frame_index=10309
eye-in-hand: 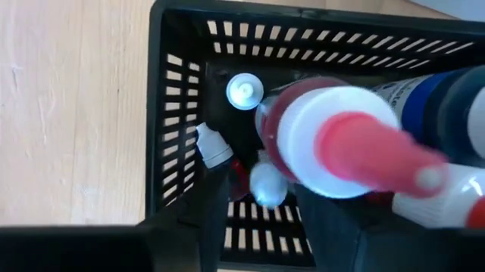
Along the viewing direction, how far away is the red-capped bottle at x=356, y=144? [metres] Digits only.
0.047

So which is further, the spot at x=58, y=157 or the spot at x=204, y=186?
spot at x=58, y=157

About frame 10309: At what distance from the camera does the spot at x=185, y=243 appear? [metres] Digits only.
0.050

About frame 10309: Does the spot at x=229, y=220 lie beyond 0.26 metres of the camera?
Nope.

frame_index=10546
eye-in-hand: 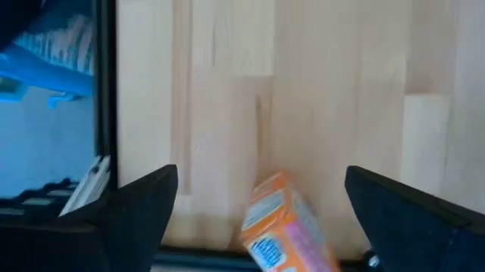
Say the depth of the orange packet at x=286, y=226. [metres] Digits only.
0.161

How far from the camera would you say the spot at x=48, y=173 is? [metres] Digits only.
1.134

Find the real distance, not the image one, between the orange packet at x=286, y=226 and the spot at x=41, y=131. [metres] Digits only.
1.353

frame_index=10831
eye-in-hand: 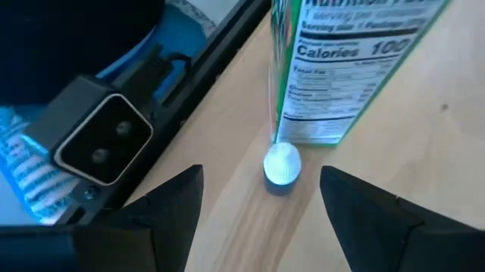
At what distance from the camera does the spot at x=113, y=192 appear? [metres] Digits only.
0.150

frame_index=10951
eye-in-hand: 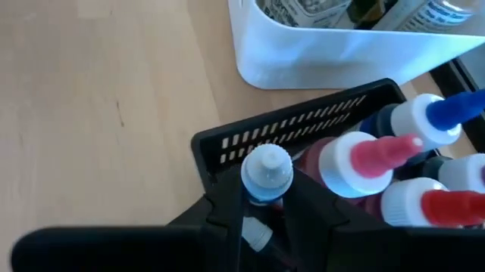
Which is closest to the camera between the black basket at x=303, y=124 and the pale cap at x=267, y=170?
pale cap

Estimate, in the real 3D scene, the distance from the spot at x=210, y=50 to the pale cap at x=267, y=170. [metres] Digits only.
0.175

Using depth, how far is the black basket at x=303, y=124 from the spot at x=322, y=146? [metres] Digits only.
0.066

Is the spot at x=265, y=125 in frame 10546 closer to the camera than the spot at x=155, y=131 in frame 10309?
Nope.

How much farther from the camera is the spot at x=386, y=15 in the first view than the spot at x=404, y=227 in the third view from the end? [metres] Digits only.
0.022

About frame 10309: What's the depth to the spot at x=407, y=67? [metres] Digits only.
0.134

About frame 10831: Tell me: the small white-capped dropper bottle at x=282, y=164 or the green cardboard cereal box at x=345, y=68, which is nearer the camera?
green cardboard cereal box

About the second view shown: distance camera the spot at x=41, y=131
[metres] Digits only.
1.123

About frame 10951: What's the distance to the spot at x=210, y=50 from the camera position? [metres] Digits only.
0.223

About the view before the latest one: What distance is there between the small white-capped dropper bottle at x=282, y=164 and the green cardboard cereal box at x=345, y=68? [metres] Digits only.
0.052

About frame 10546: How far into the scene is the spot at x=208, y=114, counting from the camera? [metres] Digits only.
0.287

